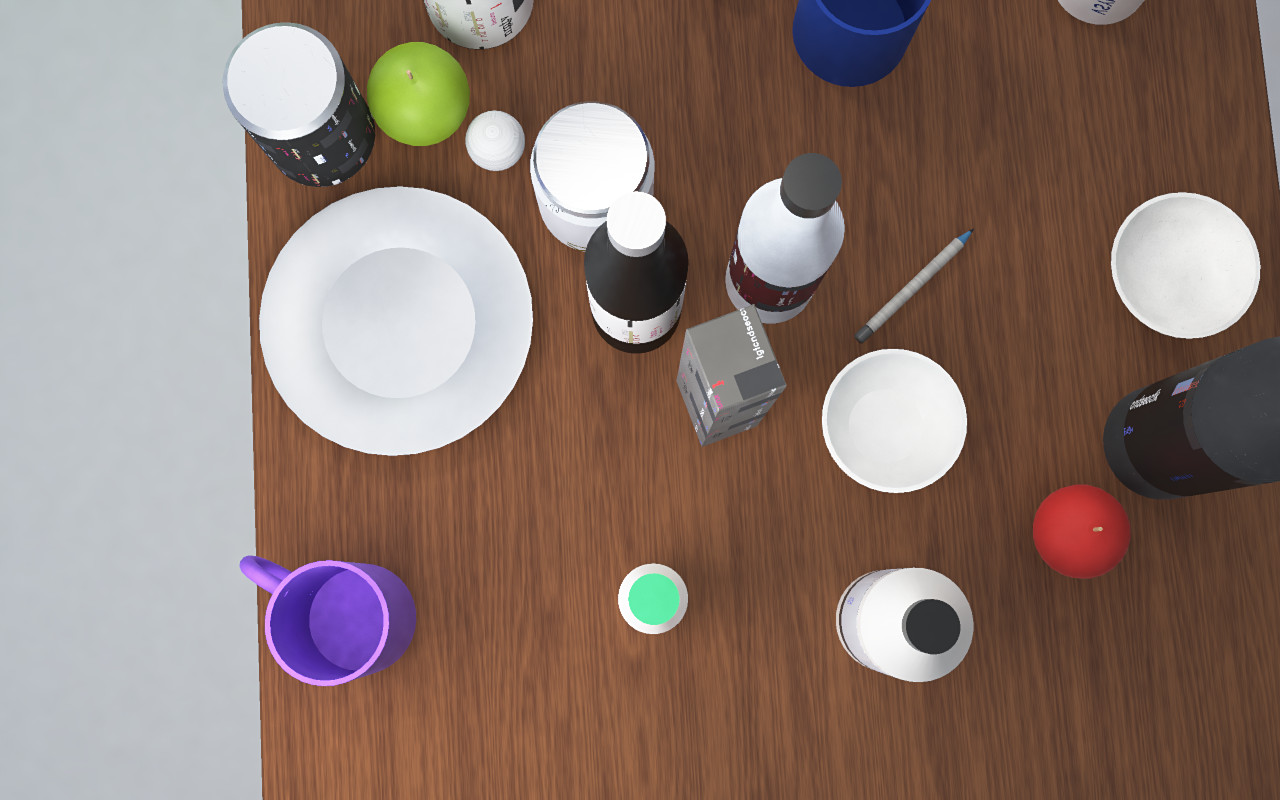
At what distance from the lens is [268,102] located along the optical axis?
84.7 cm

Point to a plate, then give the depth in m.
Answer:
[396, 321], 0.937 m

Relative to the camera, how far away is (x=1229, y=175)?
0.956m

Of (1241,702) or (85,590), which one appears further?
(85,590)

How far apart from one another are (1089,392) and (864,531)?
0.583 feet

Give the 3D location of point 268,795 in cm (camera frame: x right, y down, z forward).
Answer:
(-23.8, 25.3, 90.0)

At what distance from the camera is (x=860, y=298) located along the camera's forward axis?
94.4cm

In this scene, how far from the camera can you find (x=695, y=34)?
96.9cm

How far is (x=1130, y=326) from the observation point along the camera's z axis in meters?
0.942

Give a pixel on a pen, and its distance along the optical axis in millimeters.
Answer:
(912, 287), 937 millimeters

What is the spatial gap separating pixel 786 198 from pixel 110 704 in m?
1.393

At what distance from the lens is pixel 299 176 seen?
92.8 centimetres

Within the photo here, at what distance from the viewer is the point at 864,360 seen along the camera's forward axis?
0.904 metres

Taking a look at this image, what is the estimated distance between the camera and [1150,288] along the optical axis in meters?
0.942

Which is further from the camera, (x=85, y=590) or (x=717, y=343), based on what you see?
(x=85, y=590)

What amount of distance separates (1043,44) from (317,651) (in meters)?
0.636

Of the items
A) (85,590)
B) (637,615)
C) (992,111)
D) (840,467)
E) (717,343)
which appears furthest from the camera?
(85,590)

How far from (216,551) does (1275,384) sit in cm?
141.6

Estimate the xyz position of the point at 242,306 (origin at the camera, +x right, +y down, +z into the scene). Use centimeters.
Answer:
(-52.5, -12.3, 185.7)
